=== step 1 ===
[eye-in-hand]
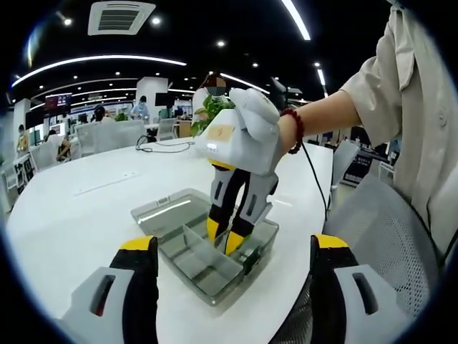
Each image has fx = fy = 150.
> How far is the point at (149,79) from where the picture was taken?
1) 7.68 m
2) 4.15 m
2
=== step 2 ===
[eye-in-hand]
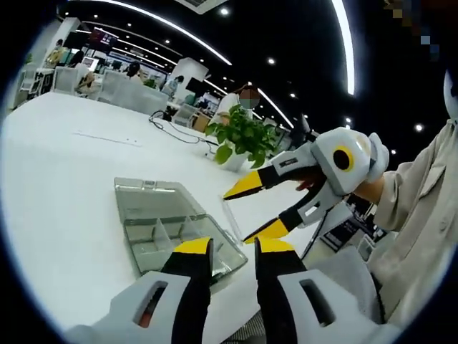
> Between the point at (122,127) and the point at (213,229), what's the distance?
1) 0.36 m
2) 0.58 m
2
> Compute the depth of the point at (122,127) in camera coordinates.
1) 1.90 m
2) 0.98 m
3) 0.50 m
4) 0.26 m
3
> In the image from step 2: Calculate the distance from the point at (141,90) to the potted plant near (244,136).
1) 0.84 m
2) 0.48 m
1
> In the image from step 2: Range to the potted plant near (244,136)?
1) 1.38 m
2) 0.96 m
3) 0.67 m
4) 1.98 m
3
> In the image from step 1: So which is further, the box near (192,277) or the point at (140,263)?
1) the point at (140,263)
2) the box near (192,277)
2
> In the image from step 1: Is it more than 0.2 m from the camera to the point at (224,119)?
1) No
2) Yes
1
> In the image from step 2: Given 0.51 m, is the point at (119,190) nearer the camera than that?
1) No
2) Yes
2
